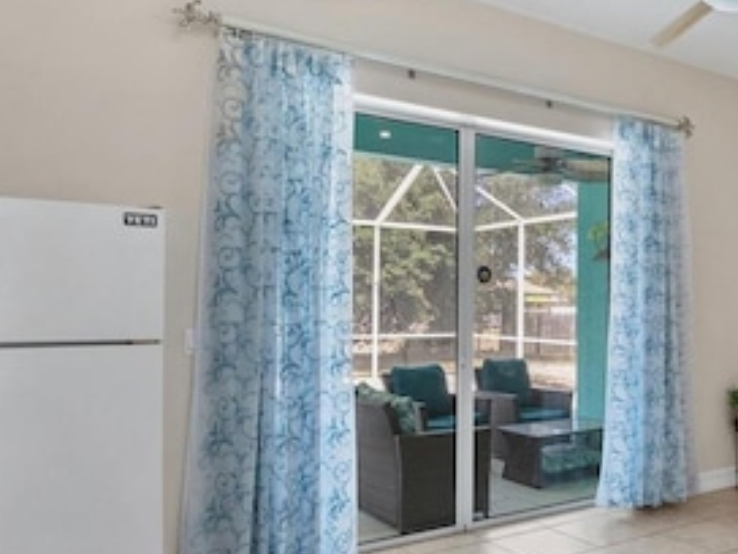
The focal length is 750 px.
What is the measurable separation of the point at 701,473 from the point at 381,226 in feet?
9.52

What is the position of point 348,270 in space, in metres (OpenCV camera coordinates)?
(-0.07, -0.03, 3.60)

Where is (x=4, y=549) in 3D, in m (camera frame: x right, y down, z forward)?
(-1.04, 0.80, 2.36)

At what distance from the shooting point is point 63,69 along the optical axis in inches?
126

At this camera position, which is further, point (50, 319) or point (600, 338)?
point (600, 338)

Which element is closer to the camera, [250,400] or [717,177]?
[250,400]

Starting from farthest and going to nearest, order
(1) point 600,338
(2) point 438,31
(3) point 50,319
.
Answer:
1. (1) point 600,338
2. (2) point 438,31
3. (3) point 50,319

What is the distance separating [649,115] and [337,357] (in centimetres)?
263

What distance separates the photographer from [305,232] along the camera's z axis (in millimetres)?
3482

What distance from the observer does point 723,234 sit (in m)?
5.08

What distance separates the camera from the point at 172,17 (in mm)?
3391

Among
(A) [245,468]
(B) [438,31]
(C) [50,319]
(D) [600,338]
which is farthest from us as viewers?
(D) [600,338]

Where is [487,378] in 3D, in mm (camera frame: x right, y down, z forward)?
(718, 601, 4363)

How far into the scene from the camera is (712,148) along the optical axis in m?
5.04

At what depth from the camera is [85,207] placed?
251cm

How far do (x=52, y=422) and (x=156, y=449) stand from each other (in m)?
0.32

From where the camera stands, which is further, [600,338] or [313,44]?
[600,338]

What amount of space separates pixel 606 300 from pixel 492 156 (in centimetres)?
124

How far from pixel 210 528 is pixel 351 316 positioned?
1.11 meters

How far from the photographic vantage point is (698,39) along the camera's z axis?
14.7ft

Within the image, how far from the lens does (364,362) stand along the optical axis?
4019 mm

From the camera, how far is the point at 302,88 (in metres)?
3.52

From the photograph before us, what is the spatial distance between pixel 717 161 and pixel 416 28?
8.31 feet
